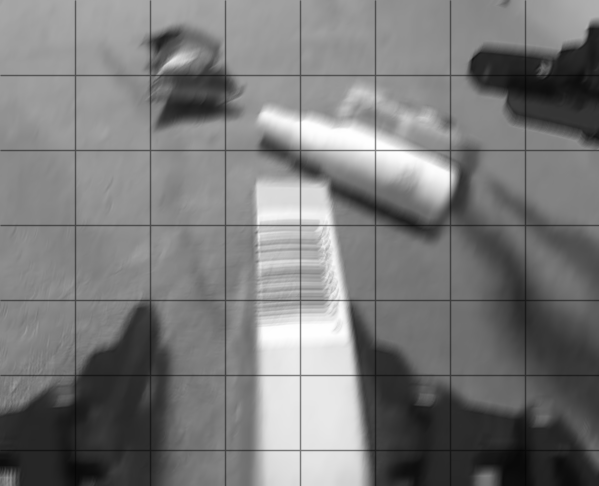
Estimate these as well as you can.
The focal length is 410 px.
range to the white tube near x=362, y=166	18.2cm.
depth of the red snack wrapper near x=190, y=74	19.2cm.
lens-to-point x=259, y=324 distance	9.8cm.
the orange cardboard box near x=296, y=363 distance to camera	9.2cm.
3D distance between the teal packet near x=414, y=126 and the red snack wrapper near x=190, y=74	11.6cm.
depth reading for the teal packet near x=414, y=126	18.1cm.
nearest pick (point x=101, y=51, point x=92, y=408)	Point x=92, y=408.
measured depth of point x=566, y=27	53.8cm.
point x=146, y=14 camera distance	27.3cm.
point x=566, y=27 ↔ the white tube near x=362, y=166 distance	67.7cm.
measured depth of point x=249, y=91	23.0cm.
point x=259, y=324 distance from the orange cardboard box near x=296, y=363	1.3cm.
